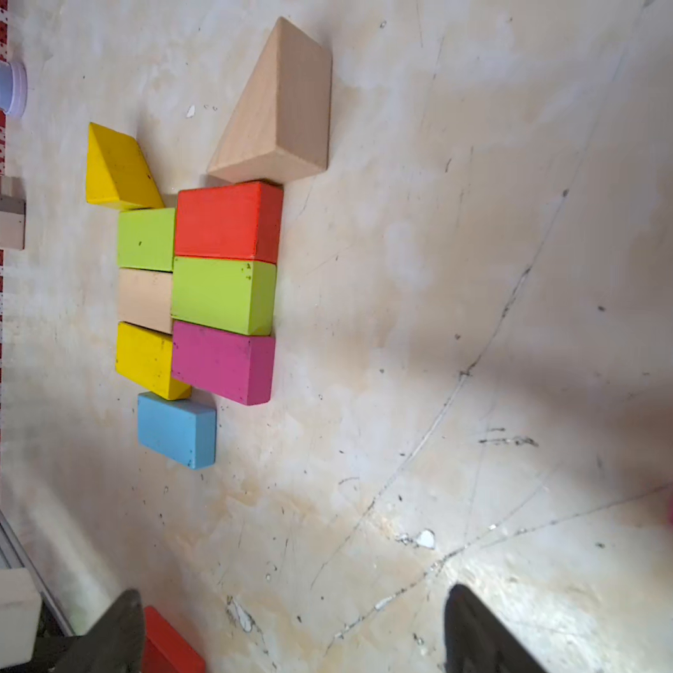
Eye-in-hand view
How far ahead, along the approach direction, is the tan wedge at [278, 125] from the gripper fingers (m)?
roughly 0.107 metres
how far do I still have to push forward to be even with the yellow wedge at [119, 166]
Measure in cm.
roughly 20.0 centimetres
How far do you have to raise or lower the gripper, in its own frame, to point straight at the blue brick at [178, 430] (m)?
0.038 metres down
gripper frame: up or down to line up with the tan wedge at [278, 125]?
up
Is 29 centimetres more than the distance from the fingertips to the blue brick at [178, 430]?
yes
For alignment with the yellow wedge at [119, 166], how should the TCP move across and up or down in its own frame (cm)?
9.4 centimetres left, then 7.8 centimetres up
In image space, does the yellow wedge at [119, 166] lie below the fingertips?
no
